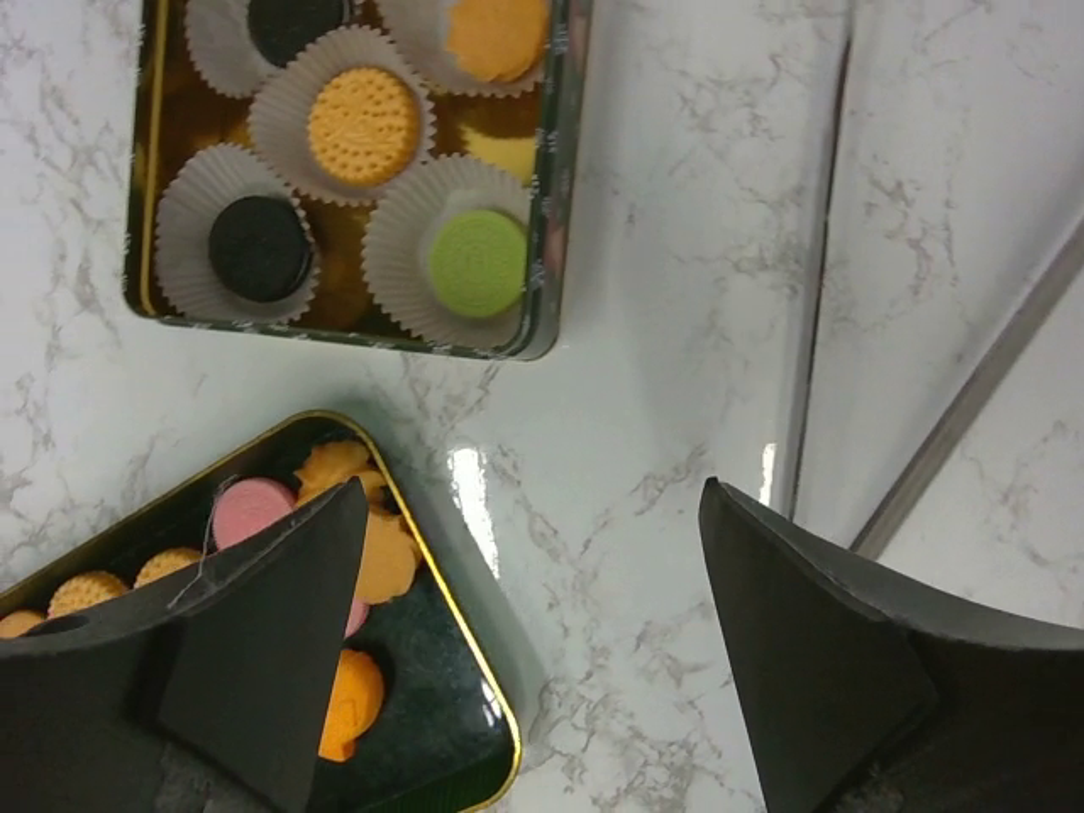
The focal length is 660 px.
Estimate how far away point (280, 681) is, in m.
0.100
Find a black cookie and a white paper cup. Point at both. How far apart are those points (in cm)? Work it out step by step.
Black cookie: at (258, 244), depth ≈ 29.0 cm
White paper cup: at (224, 173), depth ≈ 28.6 cm
Offset in the image plane ≈ 3.3 cm
Depth offset = 29.0 − 28.6 = 0.4 cm
Straight-line distance = √(offset in the image plane² + depth offset²) = √(3.3² + 0.4²) = 3.3 cm
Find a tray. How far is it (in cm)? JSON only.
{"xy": [182, 117], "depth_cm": 27.9}
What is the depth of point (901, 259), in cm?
24.8
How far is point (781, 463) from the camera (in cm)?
26.1
